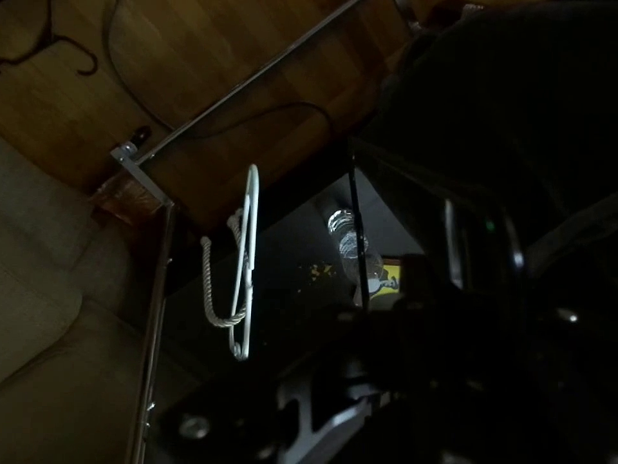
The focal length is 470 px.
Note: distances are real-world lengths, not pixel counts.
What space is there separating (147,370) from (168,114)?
28.64 inches

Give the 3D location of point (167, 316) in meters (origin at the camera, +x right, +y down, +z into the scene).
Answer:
(-0.277, 0.165, 0.940)

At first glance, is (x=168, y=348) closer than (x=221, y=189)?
Yes

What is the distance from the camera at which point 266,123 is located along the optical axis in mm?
1305

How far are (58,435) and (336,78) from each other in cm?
106.8

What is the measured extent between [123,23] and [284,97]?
0.412 metres

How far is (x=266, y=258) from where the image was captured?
91.7 centimetres

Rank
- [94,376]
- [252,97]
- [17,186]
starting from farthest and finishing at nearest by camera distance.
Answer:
[252,97] → [17,186] → [94,376]

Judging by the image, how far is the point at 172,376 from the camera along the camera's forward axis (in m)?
1.107

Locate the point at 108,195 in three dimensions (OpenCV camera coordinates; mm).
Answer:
(-528, -96, 1281)

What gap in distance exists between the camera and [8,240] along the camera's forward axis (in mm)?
901

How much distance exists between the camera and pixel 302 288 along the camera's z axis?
96.6 cm

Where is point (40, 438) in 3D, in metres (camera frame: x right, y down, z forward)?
(-0.561, 0.433, 1.021)

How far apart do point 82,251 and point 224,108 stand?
0.496 meters

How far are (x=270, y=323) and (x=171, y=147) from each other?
0.569 metres

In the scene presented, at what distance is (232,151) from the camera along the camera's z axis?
132.3 centimetres

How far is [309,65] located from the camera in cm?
124.9

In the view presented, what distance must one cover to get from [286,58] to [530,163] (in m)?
0.918

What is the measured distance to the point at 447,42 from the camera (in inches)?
22.77

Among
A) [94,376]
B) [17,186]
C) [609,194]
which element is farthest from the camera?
[17,186]

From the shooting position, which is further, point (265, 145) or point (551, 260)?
point (265, 145)

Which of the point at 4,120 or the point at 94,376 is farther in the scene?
the point at 4,120

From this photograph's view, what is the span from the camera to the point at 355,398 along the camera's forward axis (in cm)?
12.3
